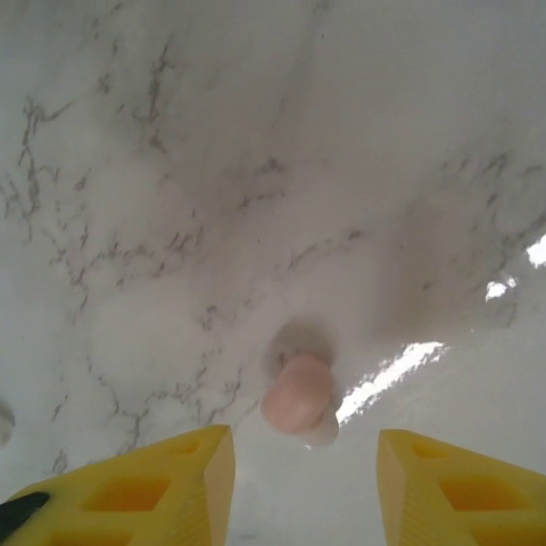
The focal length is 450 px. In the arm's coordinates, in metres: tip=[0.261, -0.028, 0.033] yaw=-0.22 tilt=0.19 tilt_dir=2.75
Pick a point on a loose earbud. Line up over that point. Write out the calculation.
Loose earbud: pixel (299, 393)
Where the gripper would land: (318, 398)
Error right in the image: about -0.004 m
Error up in the image: about 0.001 m
Image right, in the arm's axes = (cos(yaw), sin(yaw)) = (cos(-0.22), sin(-0.22)) = (0.976, -0.218)
Image up, in the arm's axes = (-sin(yaw), cos(yaw)) = (0.218, 0.976)
Move = error right * image right + error up * image up = -0.004 * (0.976, -0.218) + 0.001 * (0.218, 0.976) = (-0.004, 0.002) m
Goal = tip + move = (0.261, -0.028) + (-0.004, 0.002) = (0.257, -0.026) m
Length of the move = sqrt((-0.004)^2 + 0.002^2) = 0.004 m
Lined up before the move (within 0.02 m)? 0.004 < 0.02, so yes
